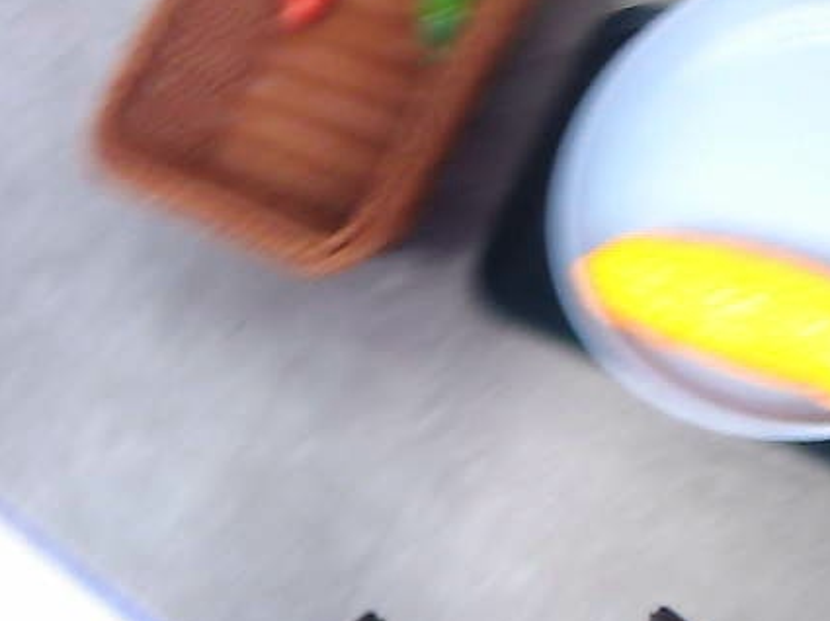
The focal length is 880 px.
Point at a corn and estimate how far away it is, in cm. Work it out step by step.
Position in the image: (793, 323)
Edge pixels: (738, 373), (782, 252)
Size in the image = √((782 - 738)² + (373 - 252)²) = 129 px
Actual size ≈ 4.8 cm
Depth = focal length · actual size / size in the image = 880 · 4.8 / 129 = 32.7 cm
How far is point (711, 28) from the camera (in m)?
0.374
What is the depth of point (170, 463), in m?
0.456
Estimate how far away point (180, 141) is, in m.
0.490
